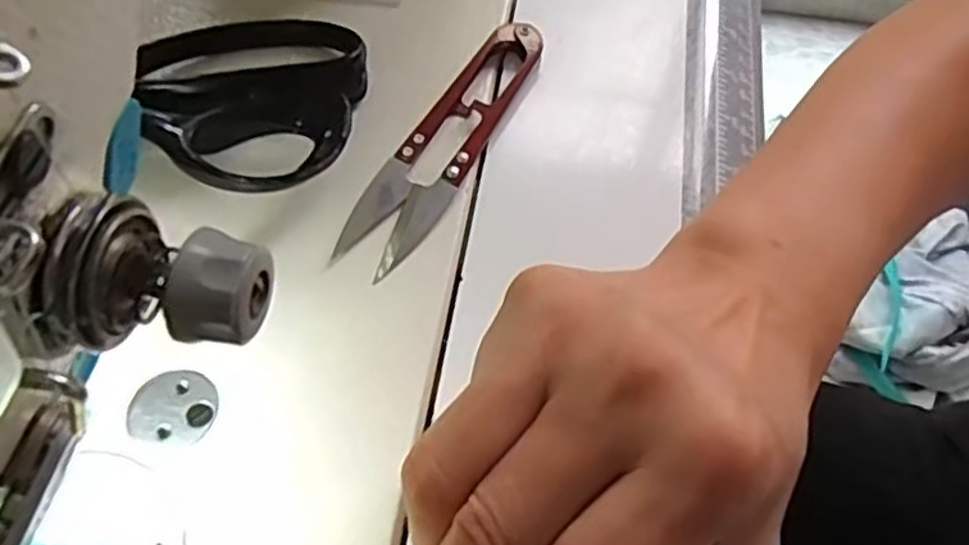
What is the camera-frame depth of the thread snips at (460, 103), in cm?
28.8
